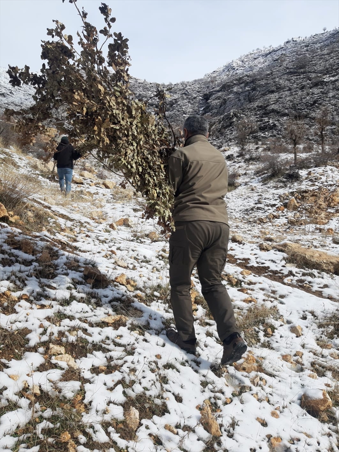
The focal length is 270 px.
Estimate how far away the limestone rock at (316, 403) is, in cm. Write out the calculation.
Endpoints: (300, 402), (332, 402)
Physical size ≈ 25.7 cm
Size in pixels = 332 - 300 = 32 px
Depth = focal length · physical size / size in pixels = 270 · 25.7 / 32 = 216.8 cm
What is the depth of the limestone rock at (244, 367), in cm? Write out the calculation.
Endpoints: (234, 365), (257, 369)
Physical size ≈ 22.3 cm
Size in pixels = √((257 - 234)² + (369 - 365)²) = 23 px
Depth = focal length · physical size / size in pixels = 270 · 22.3 / 23 = 261.8 cm
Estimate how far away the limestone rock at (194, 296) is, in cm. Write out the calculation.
Endpoints: (191, 289), (194, 303)
Physical size ≈ 20.0 cm
Size in pixels = √((194 - 191)² + (303 - 289)²) = 14 px
Depth = focal length · physical size / size in pixels = 270 · 20.0 / 14 = 385.7 cm
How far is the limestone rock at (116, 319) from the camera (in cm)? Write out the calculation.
Endpoints: (100, 320), (128, 318)
Physical size ≈ 30.1 cm
Size in pixels = √((128 - 100)² + (320 - 318)²) = 28 px
Depth = focal length · physical size / size in pixels = 270 · 30.1 / 28 = 290.2 cm
